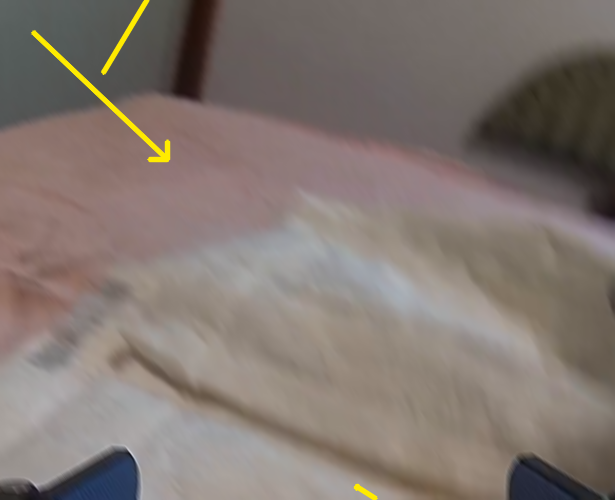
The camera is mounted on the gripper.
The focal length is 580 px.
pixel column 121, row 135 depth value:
0.499 m
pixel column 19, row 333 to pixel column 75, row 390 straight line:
0.046 m
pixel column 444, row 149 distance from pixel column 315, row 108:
0.349 m
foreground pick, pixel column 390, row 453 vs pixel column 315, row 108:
Pixel column 390, row 453
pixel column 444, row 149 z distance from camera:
1.421 m
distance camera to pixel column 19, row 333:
0.229 m
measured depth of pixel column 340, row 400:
0.224 m
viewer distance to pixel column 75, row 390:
0.207 m
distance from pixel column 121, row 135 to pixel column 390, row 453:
0.396 m
